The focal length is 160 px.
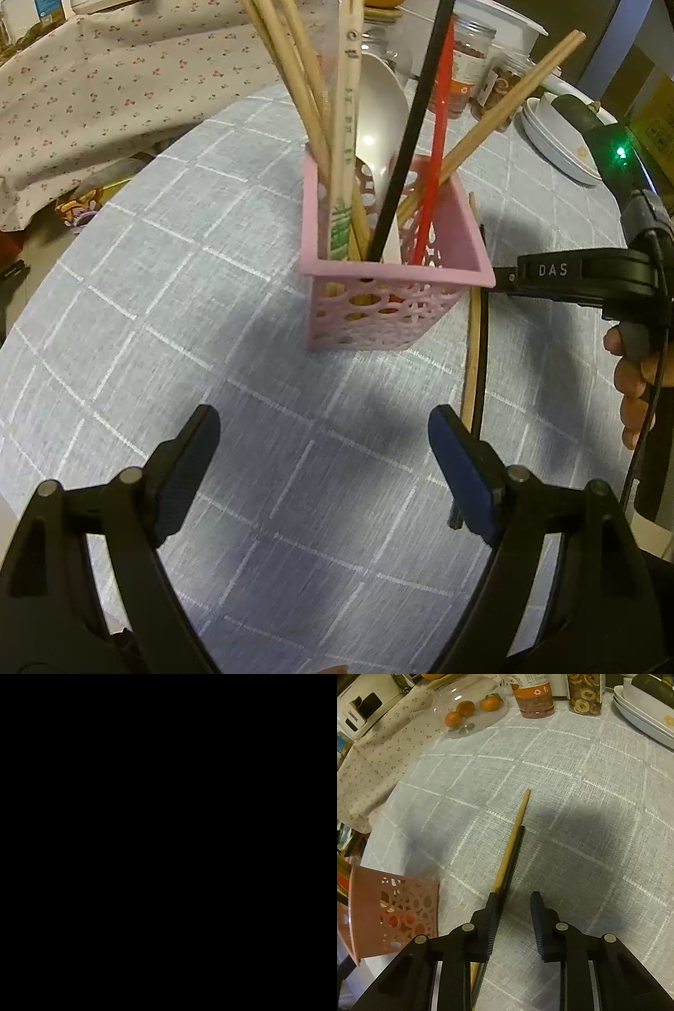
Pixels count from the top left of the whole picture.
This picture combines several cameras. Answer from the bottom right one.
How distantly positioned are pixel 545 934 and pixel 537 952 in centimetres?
5.4

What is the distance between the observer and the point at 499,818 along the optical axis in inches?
5.97

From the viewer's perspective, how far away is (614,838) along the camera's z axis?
0.112 meters

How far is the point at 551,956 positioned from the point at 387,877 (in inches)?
4.83

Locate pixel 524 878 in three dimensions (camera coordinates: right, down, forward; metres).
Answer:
(0.015, 0.029, 0.127)

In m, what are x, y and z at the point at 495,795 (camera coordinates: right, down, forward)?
(-0.011, -0.050, 0.162)

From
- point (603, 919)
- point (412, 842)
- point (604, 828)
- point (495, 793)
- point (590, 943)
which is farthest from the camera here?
point (412, 842)

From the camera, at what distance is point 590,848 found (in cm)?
11.7

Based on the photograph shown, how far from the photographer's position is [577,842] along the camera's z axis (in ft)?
0.399

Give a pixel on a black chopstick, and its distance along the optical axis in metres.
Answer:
[515,849], 0.136 metres

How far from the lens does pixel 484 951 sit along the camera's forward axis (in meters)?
0.063

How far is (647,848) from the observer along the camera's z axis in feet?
0.321

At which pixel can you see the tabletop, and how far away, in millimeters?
(605,803), 122 millimeters

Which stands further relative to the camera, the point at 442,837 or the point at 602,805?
the point at 442,837

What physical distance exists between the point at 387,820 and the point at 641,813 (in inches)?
14.37

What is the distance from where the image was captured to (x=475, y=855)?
148mm

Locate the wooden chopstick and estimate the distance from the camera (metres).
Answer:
(514, 835), 0.139 metres

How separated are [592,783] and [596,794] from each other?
0.013 m

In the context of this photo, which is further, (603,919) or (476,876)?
(476,876)

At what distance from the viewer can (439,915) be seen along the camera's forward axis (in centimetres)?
14.4
